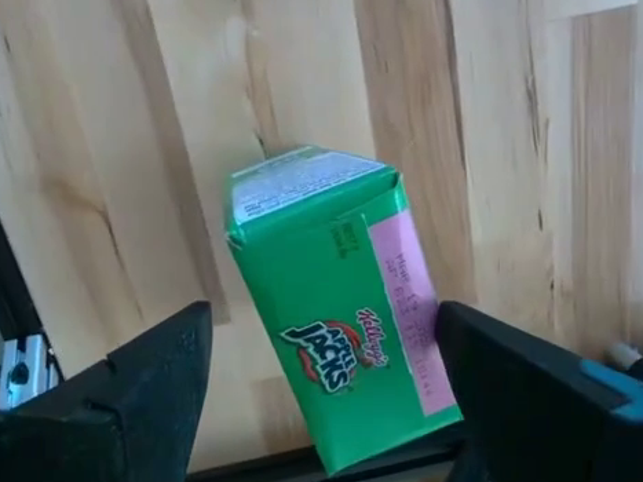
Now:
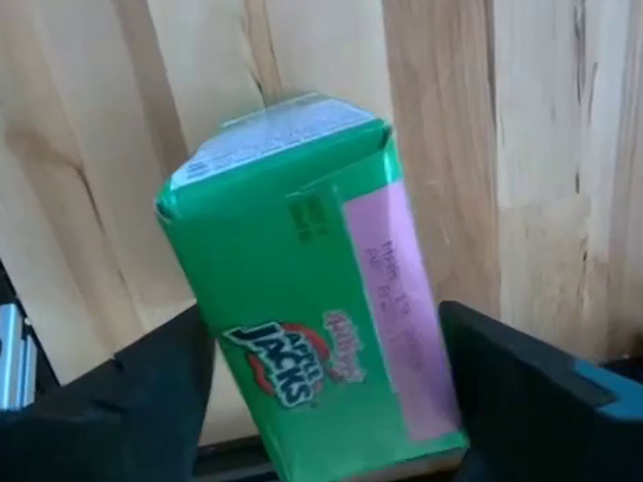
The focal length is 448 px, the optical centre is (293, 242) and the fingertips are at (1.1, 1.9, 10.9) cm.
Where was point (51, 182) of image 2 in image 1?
[78, 224]
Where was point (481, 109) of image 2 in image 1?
[452, 160]
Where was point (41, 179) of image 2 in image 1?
[70, 222]
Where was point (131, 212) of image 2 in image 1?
[148, 249]
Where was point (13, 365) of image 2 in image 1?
[38, 390]
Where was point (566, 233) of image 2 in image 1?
[533, 265]
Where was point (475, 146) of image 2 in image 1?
[449, 190]
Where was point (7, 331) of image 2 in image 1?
[34, 360]
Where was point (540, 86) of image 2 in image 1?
[501, 139]
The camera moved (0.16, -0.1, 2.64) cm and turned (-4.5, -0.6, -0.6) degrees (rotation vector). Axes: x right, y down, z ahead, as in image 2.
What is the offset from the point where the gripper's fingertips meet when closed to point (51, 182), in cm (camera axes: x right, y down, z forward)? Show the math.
In image 1: (78, 224)
Lens distortion: small
With the camera's turn undone = (78, 224) rotated by (4.5, 0.6, 0.6) degrees = (83, 187)
Parallax in x = 83 - 51 = 32 px
Pixels from centre = 83 - 293 = -210 px
Depth = (focal length * move right - pixels from centre * move ahead) / parallax = (448 * 0.16 - (-210) * 2.64) / 32 = (71.68 - (-554.4)) / 32 = 626.08 / 32 = 19.6 cm
Right of the camera = (x - centre x) * depth / focal length = (51 - 293) * 19.6 / 448 = -10.6 cm
Down from the camera = (y - centre y) * depth / focal length = (182 - 242) * 19.6 / 448 = -2.6 cm
Offset = (right, down, depth) - fingertips = (-10.6, -2.6, 19.6) - (1.1, 1.9, 10.9) = (-11.7, -4.5, 8.7) cm
If I closed now, would that point be between the fingertips? no
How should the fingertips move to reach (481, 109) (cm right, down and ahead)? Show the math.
In image 1: (452, 160)
Lens distortion: small
With the camera's turn undone = (452, 160) rotated by (4.5, 0.6, 0.6) degrees = (461, 124)
Parallax in x = 461 - 481 = -20 px
Pixels from centre = 461 - 293 = 168 px
Depth = (focal length * move right - pixels from centre * move ahead) / parallax = (448 * 0.16 - 168 * 2.64) / (-20) = (71.68 - 443.52) / (-20) = -371.84 / (-20) = 18.6 cm
Right of the camera = (x - centre x) * depth / focal length = (481 - 293) * 18.6 / 448 = 7.8 cm
Down from the camera = (y - centre y) * depth / focal length = (109 - 242) * 18.6 / 448 = -5.5 cm
Offset = (right, down, depth) - fingertips = (7.8, -5.5, 18.6) - (1.1, 1.9, 10.9) = (6.7, -7.4, 7.7) cm
If I closed now, would that point be between the fingertips? no
